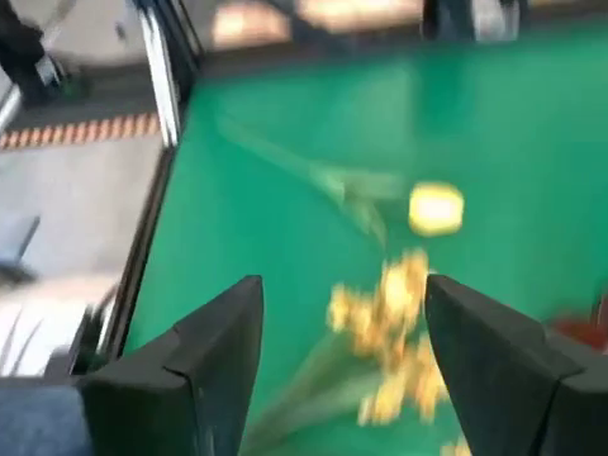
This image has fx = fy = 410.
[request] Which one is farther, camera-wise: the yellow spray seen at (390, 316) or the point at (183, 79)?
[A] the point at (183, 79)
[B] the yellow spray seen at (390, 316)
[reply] [A] the point at (183, 79)
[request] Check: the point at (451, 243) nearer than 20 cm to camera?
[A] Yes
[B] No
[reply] [B] No
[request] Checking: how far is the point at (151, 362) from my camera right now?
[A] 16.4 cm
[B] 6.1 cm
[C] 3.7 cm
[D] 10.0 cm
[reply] [B] 6.1 cm
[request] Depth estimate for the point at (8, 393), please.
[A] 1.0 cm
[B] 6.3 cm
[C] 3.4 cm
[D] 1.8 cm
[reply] [C] 3.4 cm
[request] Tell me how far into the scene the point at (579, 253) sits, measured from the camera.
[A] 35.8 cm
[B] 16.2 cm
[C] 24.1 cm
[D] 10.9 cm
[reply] [A] 35.8 cm
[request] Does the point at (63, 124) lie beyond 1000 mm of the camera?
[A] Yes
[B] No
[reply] [B] No
